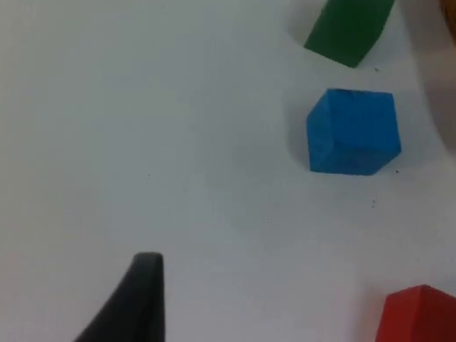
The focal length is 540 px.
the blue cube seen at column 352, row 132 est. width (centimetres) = 6.9
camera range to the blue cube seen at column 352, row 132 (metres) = 0.391
